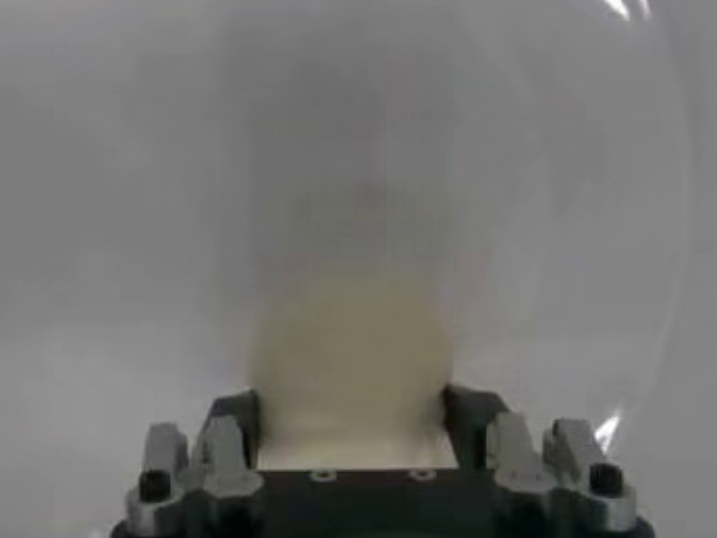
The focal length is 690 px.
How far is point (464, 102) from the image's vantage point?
0.259 meters

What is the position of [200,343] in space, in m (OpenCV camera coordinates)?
(-0.056, 0.026, 0.239)

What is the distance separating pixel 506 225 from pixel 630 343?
7.2cm

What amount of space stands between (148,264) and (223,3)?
0.305 ft

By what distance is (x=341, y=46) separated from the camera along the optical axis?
0.243 m

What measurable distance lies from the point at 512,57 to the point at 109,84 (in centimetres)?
14.7

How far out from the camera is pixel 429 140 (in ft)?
0.844

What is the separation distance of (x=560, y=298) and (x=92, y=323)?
0.582ft

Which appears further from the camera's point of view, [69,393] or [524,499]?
[69,393]

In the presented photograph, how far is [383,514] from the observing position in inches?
5.89

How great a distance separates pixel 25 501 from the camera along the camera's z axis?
8.87 inches

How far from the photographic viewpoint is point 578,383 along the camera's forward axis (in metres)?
0.282

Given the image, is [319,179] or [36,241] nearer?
[36,241]

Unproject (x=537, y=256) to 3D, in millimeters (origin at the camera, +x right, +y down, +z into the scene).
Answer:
(70, -5, 274)

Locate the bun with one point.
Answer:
(352, 356)

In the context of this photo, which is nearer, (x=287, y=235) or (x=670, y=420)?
(x=287, y=235)

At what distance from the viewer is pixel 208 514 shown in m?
0.148

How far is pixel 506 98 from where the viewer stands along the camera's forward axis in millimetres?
262
